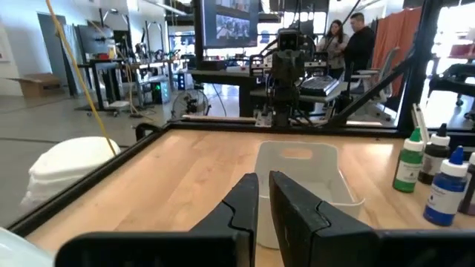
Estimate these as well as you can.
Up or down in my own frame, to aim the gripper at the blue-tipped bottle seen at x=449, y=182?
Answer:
Shift down.
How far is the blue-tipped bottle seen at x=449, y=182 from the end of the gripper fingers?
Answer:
0.364 m away.
